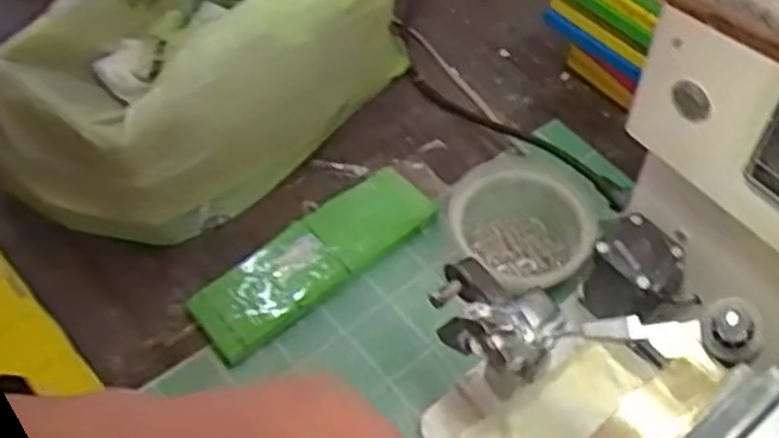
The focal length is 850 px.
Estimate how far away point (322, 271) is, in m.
0.584
